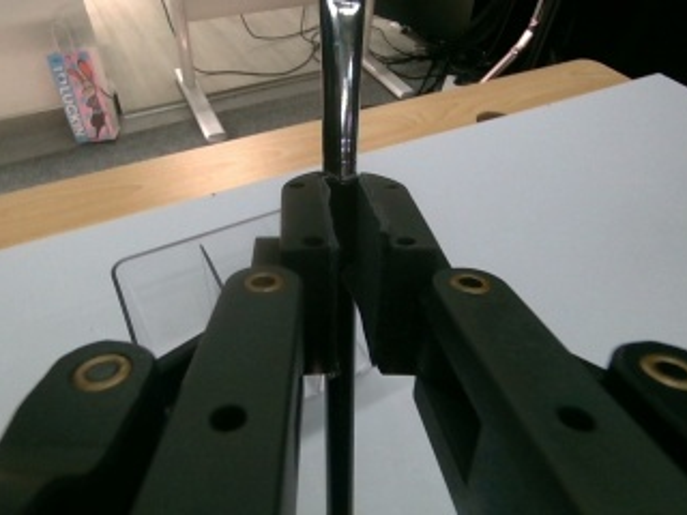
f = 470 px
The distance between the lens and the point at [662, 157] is 0.497 m.
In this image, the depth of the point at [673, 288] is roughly 0.373 m.
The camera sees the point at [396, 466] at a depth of 0.260 m.
